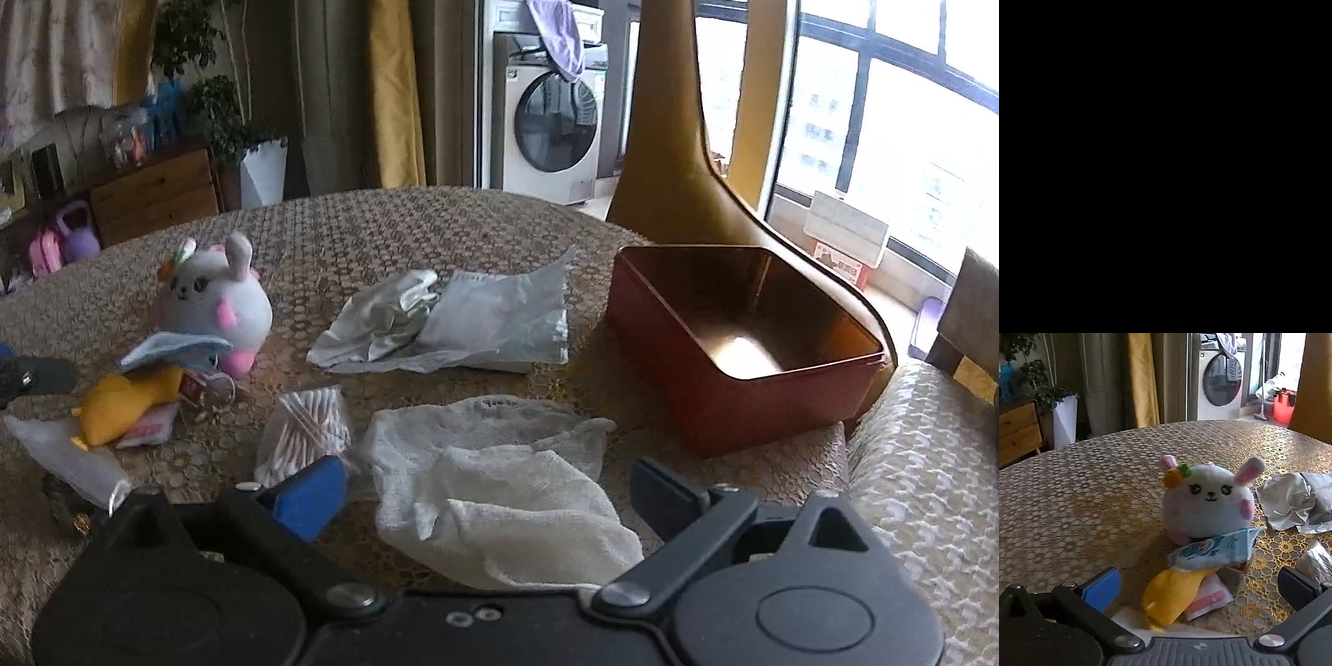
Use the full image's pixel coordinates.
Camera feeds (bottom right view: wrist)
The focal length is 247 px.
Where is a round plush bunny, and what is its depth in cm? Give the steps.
Pixel: (1207, 501)
Endpoints: (1162, 500), (1253, 501)
Span in the image = √((1253 − 1162)² + (501 − 500)²) = 91 px
Real span ≈ 10.2 cm
Distance from the camera = focal length × real span ÷ span in the image = 247 × 10.2 ÷ 91 = 27.7 cm
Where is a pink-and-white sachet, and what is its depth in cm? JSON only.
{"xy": [1208, 600], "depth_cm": 23.5}
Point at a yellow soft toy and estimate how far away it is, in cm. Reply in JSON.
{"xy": [1176, 593], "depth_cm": 21.3}
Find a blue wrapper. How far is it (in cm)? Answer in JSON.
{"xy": [1215, 551], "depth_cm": 21.8}
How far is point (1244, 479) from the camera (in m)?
0.272
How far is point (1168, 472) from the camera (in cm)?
27.6
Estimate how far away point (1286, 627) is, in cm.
6.7
